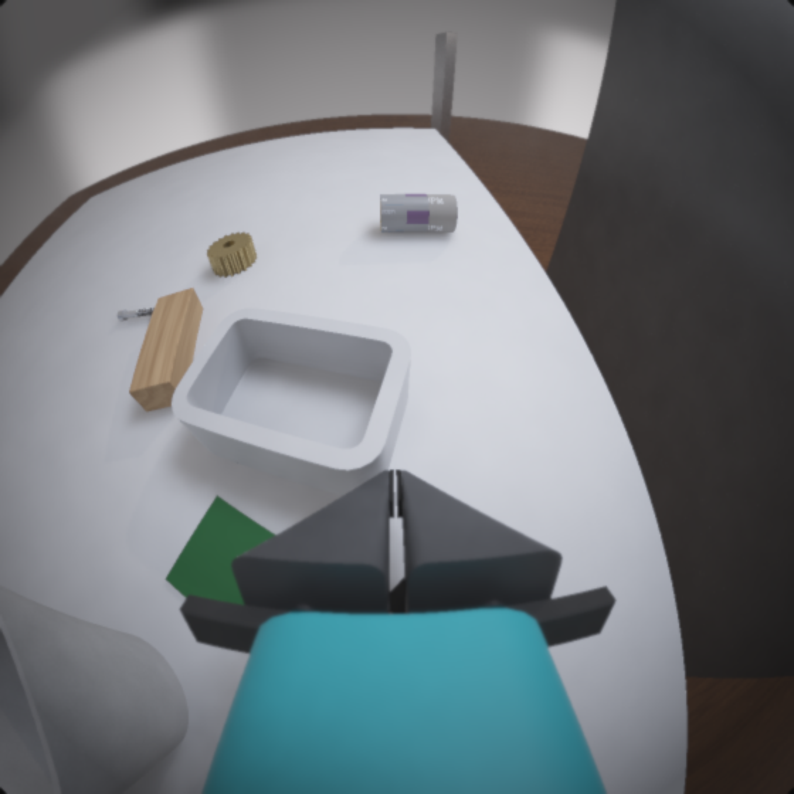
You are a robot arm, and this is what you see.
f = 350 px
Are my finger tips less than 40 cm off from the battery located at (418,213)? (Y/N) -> Y
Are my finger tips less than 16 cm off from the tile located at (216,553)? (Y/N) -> Y
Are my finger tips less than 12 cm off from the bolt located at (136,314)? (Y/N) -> N
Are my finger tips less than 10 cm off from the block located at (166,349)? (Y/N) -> N
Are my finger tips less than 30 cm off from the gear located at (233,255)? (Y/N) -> Y
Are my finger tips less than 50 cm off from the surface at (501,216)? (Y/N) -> Y
